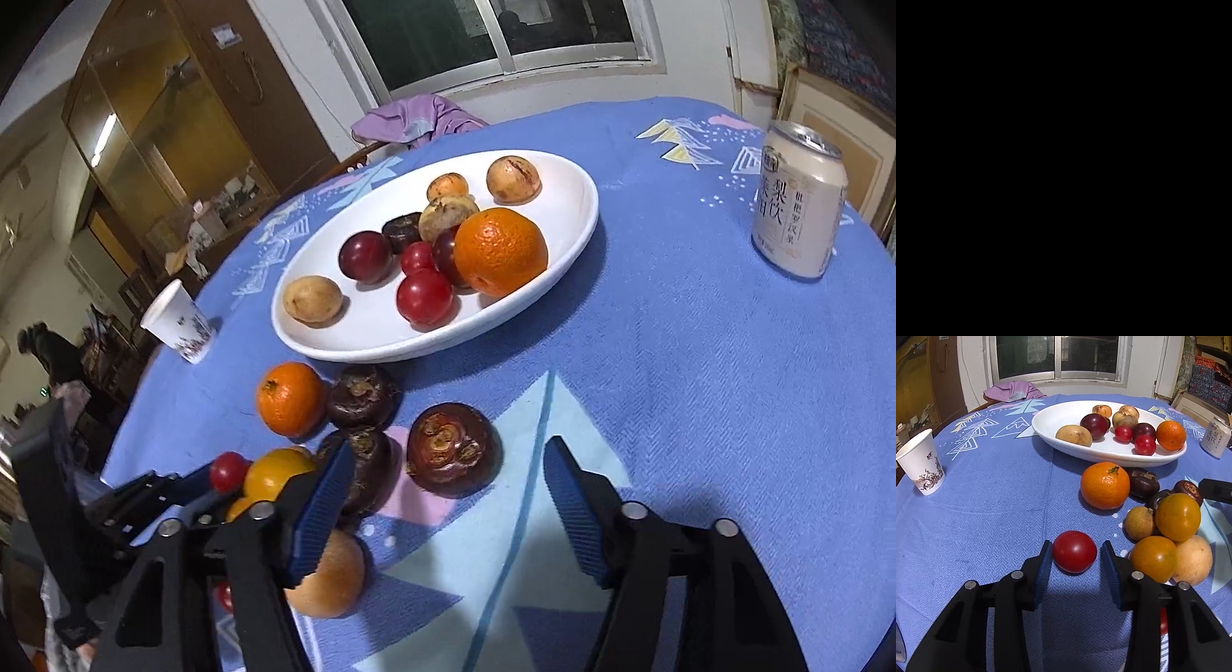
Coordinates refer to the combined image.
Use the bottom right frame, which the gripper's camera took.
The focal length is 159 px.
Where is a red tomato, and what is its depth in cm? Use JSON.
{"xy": [1074, 551], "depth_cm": 10.0}
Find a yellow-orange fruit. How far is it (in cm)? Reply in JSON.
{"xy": [1153, 562], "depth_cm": 8.8}
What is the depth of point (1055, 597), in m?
0.102
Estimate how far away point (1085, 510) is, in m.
0.152
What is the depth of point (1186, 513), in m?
0.092
